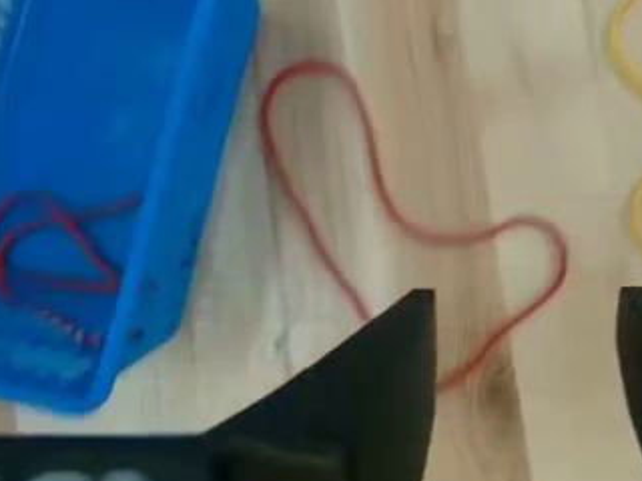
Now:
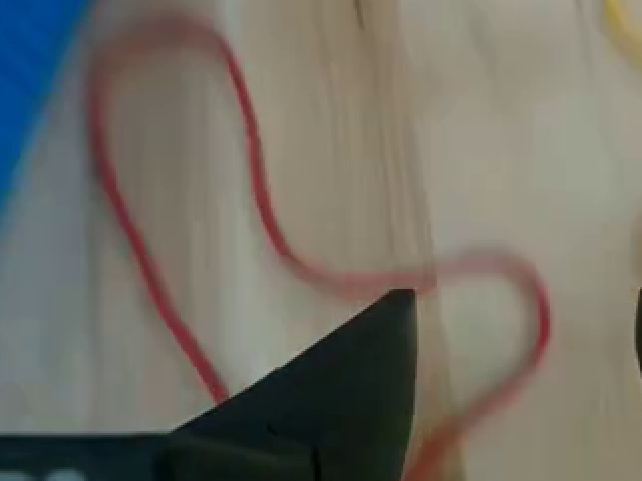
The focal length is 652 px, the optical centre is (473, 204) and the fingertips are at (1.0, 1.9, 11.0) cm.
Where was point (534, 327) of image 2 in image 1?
[557, 263]
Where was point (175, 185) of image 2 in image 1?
[322, 173]
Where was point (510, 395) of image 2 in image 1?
[543, 307]
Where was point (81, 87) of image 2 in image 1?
[254, 106]
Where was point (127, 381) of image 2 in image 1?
[302, 300]
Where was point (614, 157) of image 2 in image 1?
[613, 152]
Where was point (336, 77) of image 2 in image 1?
[423, 97]
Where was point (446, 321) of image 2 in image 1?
[500, 259]
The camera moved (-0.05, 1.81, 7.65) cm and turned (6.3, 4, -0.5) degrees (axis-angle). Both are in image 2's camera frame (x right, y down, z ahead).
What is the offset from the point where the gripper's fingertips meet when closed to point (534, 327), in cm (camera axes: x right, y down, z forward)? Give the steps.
Match in image 1: (557, 263)
Lens distortion: small
Corrected for the turn = (557, 263) rotated by (-6.3, -4, 0.5) degrees = (511, 336)
Disparity in x = 511 - 534 = -23 px
Pixels from centre = 511 - 473 = 38 px
Depth = (focal length · move right - pixels from centre · move ahead) / disparity = (652 · (-0.05) - 38 · 7.65) / (-23) = (-32.6 - 290.7) / (-23) = -323.3 / (-23) = 14.1 cm
Right of the camera = (x - centre x) · depth / focal length = (534 - 473) · 14.1 / 652 = 1.3 cm
Down from the camera = (y - centre y) · depth / focal length = (327 - 204) · 14.1 / 652 = 2.7 cm
From the fingertips = (right, down, depth) - fingertips = (1.3, 2.7, 14.1) - (1.0, 1.9, 11.0) = (0.3, 0.8, 3.1) cm
Between the fingers? no
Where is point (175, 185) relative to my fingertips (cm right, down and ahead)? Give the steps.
Match in image 1: (322, 173)
Lens distortion: small
Corrected for the turn = (322, 173) rotated by (-6.3, -4, 0.5) degrees = (273, 243)
Disparity in x = 273 - 175 = 98 px
Pixels from centre = 273 - 473 = -200 px
Depth = (focal length · move right - pixels from centre · move ahead) / disparity = (652 · (-0.05) - (-200) · 7.65) / 98 = (-32.6 - (-1530)) / 98 = 1497.4 / 98 = 15.3 cm
Right of the camera = (x - centre x) · depth / focal length = (175 - 473) · 15.3 / 652 = -7.0 cm
Down from the camera = (y - centre y) · depth / focal length = (185 - 204) · 15.3 / 652 = -0.4 cm
From the fingertips = (right, down, depth) - fingertips = (-7.0, -0.4, 15.3) - (1.0, 1.9, 11.0) = (-8.0, -2.3, 4.3) cm
Between the fingers? no
